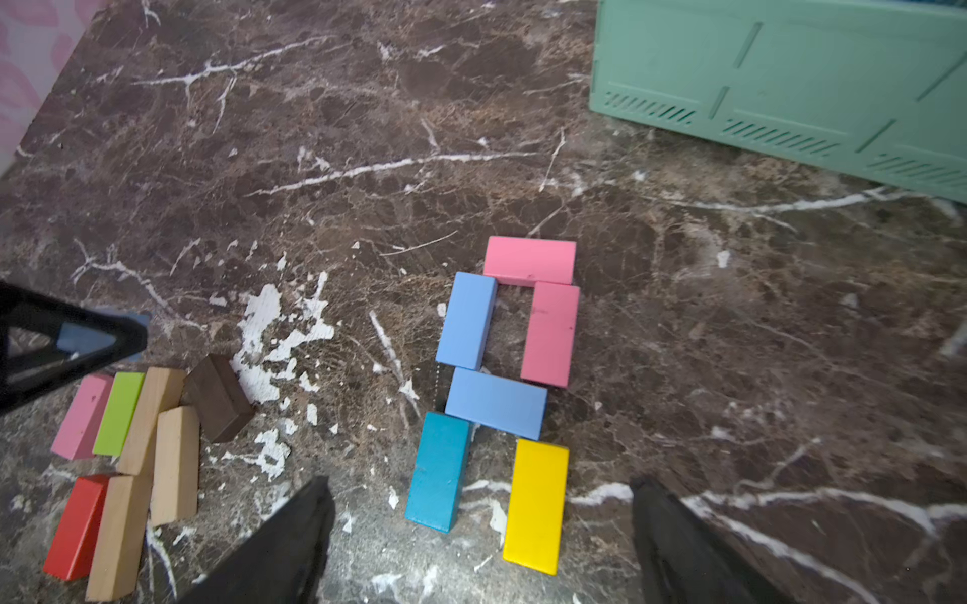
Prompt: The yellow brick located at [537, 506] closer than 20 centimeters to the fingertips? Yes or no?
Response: Yes.

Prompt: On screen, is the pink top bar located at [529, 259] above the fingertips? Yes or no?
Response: Yes.

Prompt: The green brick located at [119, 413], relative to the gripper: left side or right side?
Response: Left.

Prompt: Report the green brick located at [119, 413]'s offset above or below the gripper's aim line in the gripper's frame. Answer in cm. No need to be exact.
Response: Down by 11 centimeters.

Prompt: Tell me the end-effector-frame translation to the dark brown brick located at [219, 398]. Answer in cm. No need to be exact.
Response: Left by 20 centimeters, down by 9 centimeters and forward by 13 centimeters.

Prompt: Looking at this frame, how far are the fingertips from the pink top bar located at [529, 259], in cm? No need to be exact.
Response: 16 centimeters.

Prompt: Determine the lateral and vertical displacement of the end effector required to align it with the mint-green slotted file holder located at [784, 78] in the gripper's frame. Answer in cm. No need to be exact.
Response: Right by 17 centimeters and up by 11 centimeters.

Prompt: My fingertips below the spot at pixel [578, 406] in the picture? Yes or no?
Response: Yes.

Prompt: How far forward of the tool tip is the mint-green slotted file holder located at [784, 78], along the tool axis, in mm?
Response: 156 millimeters.

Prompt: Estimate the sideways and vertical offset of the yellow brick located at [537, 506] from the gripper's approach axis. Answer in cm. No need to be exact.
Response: Right by 3 centimeters and down by 10 centimeters.

